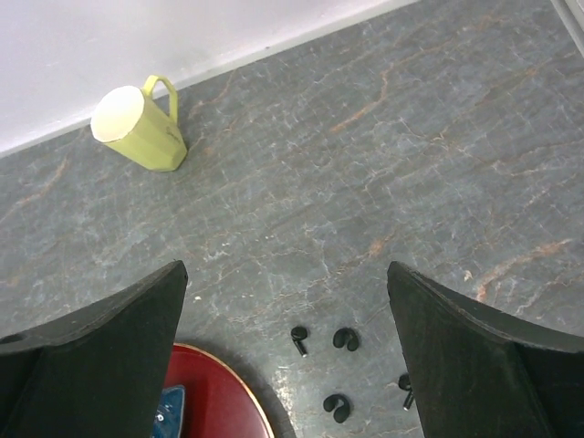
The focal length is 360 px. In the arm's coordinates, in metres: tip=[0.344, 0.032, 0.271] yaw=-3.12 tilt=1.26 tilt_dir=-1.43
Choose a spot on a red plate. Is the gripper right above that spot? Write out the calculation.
Red plate: at (222, 408)
Where the gripper would land: (368, 324)
Gap right in the picture ≈ -0.167 m
Gap up in the picture ≈ -0.084 m
Picture right, in the arm's axes = (cos(yaw), sin(yaw)) = (cos(-3.12), sin(-3.12)) = (-1.000, -0.022)
Picture up, in the arm's axes = (-sin(yaw), cos(yaw)) = (0.022, -1.000)
Move = gap right * picture right + gap up * picture up = -0.167 * (-1.000, -0.022) + (-0.084) * (0.022, -1.000) = (0.165, 0.088) m
Goal = tip + move = (0.344, 0.032) + (0.165, 0.088) = (0.509, 0.120) m
Length of the move = sqrt(0.165^2 + 0.088^2) = 0.187 m
Lined up (within 0.02 m)? 0.187 >= 0.02, so no
